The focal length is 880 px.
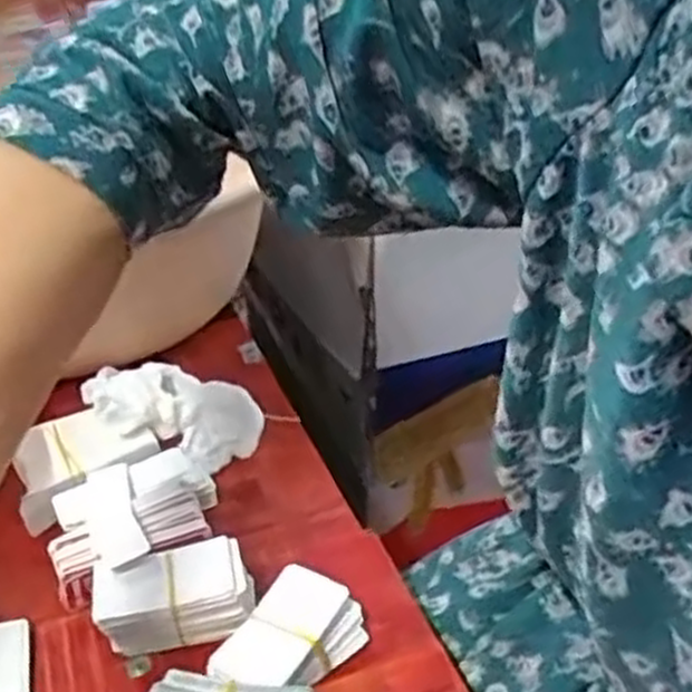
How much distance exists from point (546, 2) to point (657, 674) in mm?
189

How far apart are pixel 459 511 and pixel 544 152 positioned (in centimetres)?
64.5

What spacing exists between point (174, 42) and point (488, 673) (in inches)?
11.03

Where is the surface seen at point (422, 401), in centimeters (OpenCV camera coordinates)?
(6.7, 4.9, 76.7)

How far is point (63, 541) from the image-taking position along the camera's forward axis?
380 mm

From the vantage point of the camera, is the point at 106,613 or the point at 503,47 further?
the point at 106,613

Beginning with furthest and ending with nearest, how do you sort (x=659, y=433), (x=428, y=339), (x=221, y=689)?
(x=428, y=339) > (x=221, y=689) > (x=659, y=433)

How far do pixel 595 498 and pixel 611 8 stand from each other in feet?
0.419

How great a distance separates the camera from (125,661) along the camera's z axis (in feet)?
1.163

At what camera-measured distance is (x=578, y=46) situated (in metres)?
0.226

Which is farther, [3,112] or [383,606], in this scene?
[383,606]

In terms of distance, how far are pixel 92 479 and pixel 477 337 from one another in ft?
1.334

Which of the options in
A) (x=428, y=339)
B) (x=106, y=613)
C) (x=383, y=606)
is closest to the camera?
(x=106, y=613)

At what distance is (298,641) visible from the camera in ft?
1.110

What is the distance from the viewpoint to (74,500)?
0.408m

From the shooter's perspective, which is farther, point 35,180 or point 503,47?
point 35,180

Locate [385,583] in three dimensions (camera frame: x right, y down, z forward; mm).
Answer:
(18, 106, 386)

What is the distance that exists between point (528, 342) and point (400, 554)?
58.8cm

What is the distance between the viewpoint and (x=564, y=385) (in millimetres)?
276

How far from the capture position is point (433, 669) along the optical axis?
0.352 meters

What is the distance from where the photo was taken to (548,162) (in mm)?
244

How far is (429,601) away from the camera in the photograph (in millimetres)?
430

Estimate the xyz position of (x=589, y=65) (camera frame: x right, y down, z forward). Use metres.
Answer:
(0.062, -0.071, 0.227)
